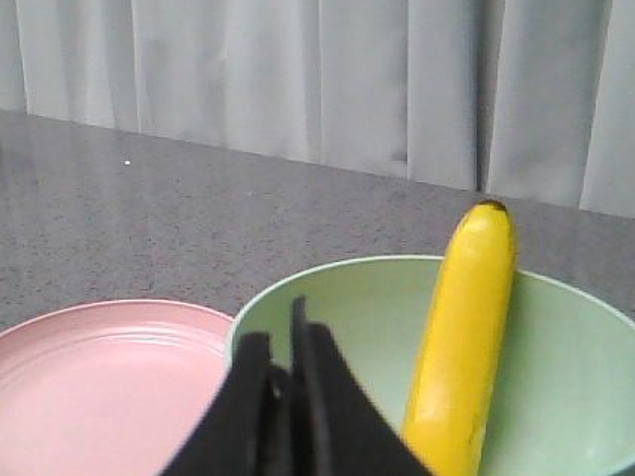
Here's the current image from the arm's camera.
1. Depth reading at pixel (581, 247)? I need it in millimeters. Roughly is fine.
708
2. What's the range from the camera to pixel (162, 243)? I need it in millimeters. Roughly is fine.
713
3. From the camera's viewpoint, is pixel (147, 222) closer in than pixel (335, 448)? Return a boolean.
false
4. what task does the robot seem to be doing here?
It looks like a pick-and-place task, moving a long yellow item into or out of a green bowl.
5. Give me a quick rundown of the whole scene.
A pale green bowl holding a long yellow item with a dark tip sits on a grey surface, next to a pink dish. Dark gripper fingers show at the bottom of the frame, and a light grey pleated curtain or panel runs along the back.
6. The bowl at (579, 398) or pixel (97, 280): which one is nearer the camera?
bowl at (579, 398)
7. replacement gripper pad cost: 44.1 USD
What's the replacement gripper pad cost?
44.1 USD
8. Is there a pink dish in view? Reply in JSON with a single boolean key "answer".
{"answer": true}
